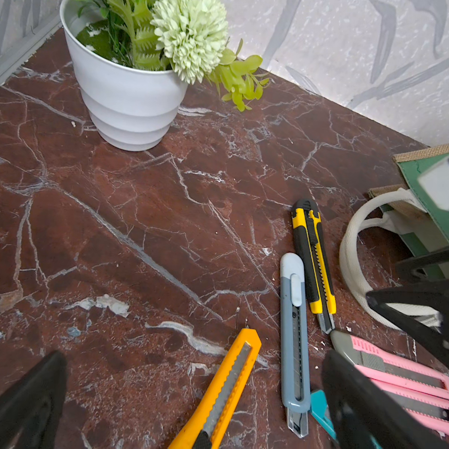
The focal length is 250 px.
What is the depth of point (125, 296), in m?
0.24
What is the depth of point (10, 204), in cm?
25.0
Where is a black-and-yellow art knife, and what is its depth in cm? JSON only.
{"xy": [308, 237], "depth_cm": 31.4}
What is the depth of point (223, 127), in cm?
38.3
